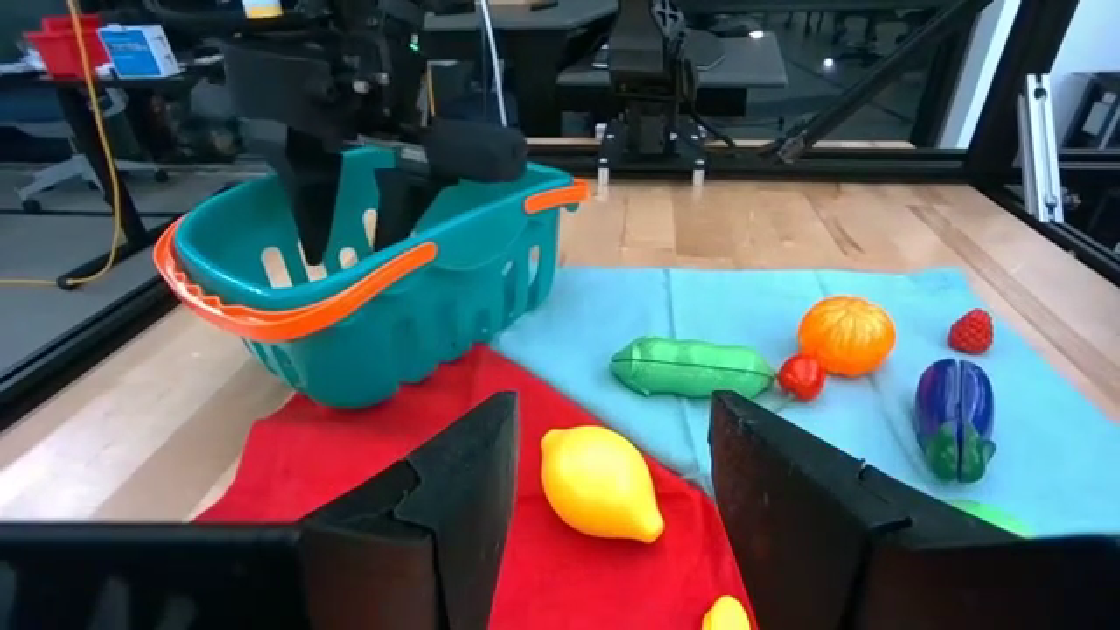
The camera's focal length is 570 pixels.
The longest visible dimension of the cucumber at pixel 662,366 is 0.089 m.
The distance between the lens and the cucumber at pixel 662,366 is 0.313 m.
From the lens, the yellow fruit at pixel 597,482 is about 0.229 m away.
The yellow fruit at pixel 597,482 measures 0.045 m across.
From the image, the width of the cucumber at pixel 662,366 is estimated at 0.030 m.
